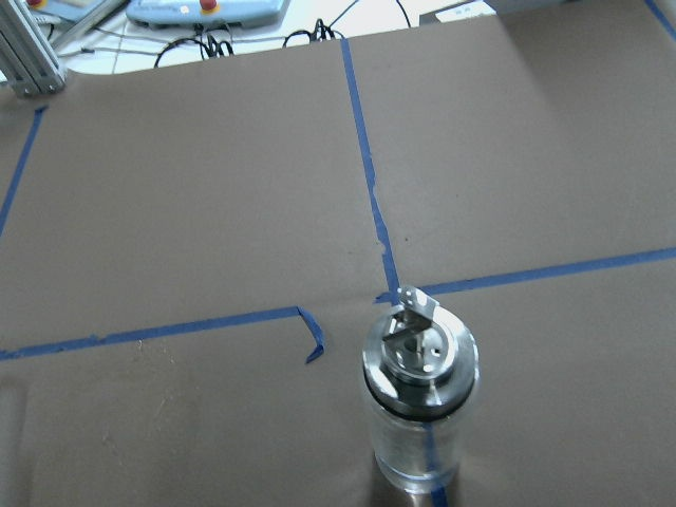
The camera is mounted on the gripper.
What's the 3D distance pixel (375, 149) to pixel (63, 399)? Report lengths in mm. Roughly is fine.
375 mm.
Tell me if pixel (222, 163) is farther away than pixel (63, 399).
Yes.
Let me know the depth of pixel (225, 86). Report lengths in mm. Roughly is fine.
618 mm.
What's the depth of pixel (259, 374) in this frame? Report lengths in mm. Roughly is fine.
395 mm.
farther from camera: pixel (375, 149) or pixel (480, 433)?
Pixel (375, 149).
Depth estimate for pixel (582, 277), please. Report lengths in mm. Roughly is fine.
419 mm.
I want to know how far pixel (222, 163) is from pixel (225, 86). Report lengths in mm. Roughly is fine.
138 mm.
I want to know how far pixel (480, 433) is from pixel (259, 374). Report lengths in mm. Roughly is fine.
175 mm.
